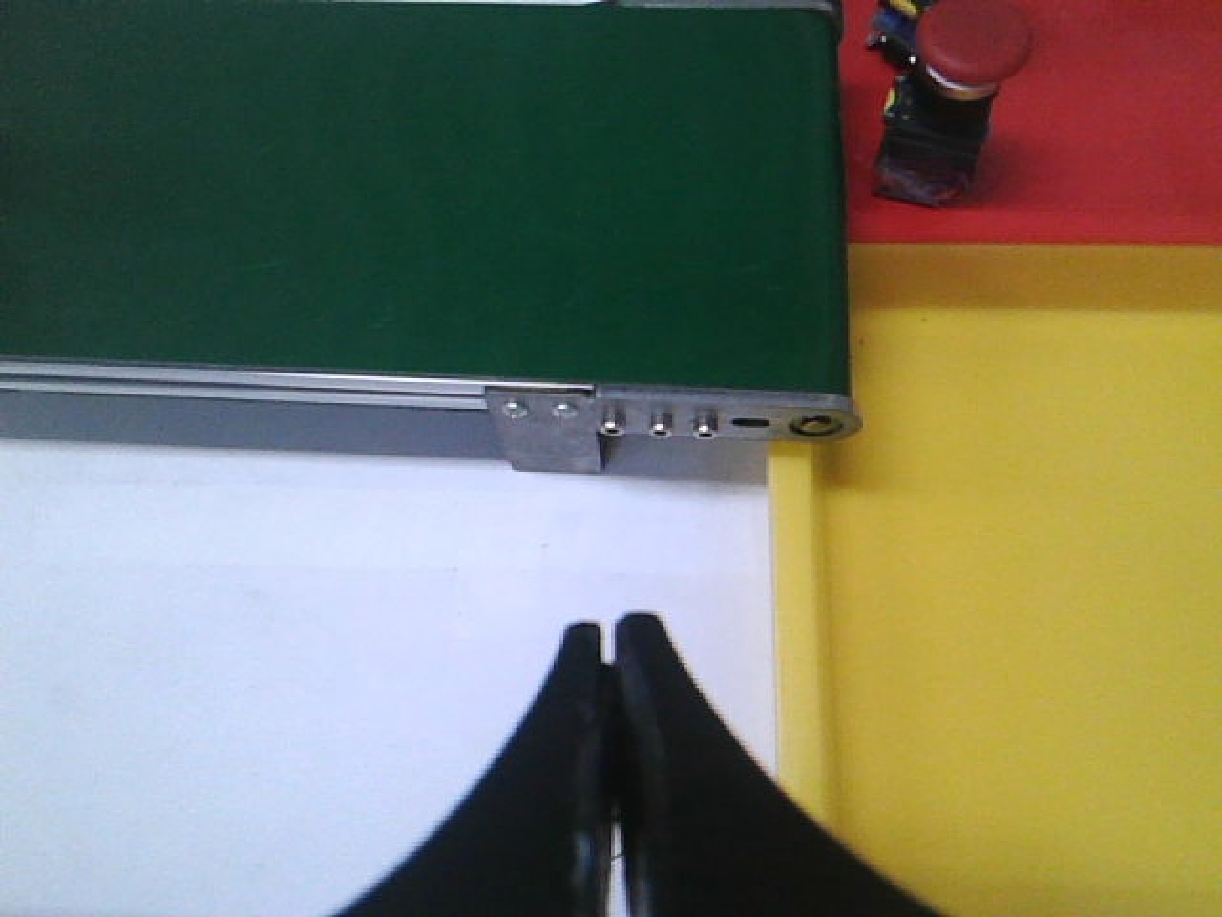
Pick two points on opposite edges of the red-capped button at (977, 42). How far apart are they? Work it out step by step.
Actual size ≈ 3.7 cm
Edge pixels: (917, 42), (1032, 42)
Size in pixels = 1032 - 917 = 115 px
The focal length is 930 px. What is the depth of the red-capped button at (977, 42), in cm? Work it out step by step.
Depth = focal length · actual size / size in pixels = 930 · 3.7 / 115 = 29.9 cm
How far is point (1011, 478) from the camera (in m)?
0.34
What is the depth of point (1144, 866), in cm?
28.9
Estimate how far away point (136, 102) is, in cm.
33.5
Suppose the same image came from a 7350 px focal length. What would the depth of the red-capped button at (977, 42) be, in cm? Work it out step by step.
Depth = focal length · actual size / size in pixels = 7350 · 3.7 / 115 = 236.5 cm
